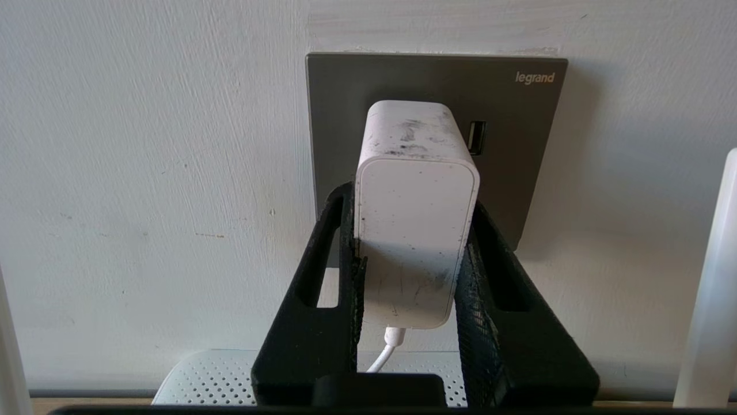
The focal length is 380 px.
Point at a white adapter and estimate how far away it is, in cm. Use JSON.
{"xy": [416, 173], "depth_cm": 9.1}
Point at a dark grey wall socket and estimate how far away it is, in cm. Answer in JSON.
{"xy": [497, 91], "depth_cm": 13.4}
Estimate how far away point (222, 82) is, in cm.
14.1
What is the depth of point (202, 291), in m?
0.192
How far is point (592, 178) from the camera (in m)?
0.157
